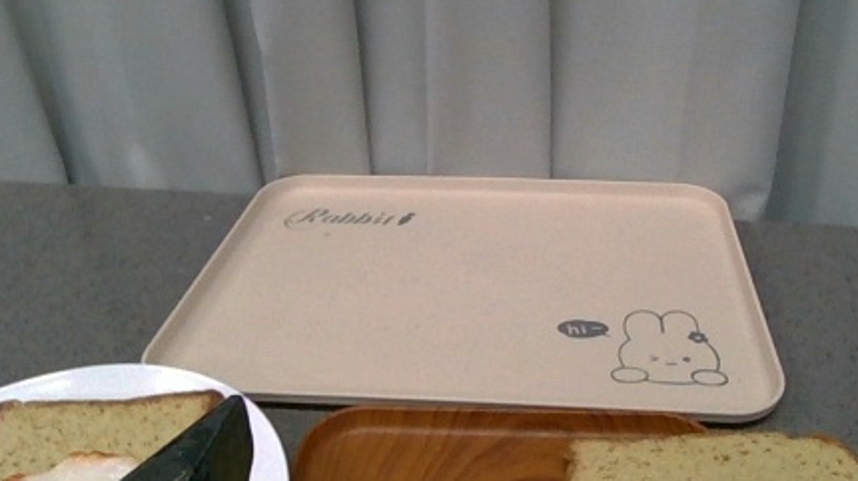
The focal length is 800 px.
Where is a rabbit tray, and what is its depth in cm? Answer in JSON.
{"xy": [507, 292], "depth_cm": 54.4}
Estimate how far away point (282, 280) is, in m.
0.561
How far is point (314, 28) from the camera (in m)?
0.584
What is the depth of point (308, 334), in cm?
50.8
